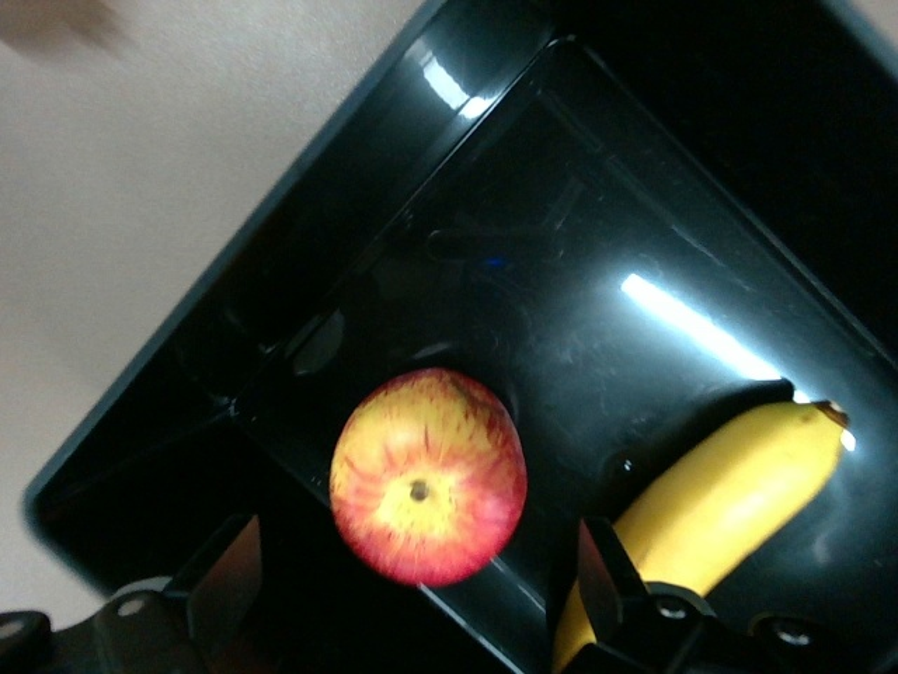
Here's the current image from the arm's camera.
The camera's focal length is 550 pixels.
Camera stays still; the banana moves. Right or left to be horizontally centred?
left
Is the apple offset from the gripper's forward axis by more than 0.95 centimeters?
yep
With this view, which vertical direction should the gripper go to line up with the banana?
up
